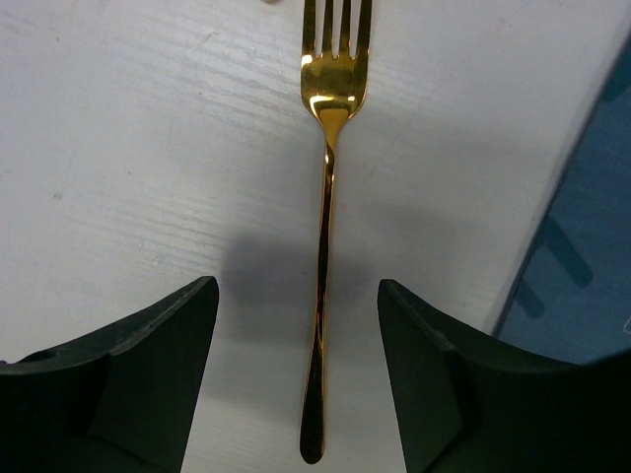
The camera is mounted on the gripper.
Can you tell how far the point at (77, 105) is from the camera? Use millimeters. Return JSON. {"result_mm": 142}
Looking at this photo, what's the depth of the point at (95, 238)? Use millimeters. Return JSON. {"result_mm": 155}
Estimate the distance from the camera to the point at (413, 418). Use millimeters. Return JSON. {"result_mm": 100}
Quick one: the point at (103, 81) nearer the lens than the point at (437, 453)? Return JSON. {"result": false}
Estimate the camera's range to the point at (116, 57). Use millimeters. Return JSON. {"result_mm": 137}
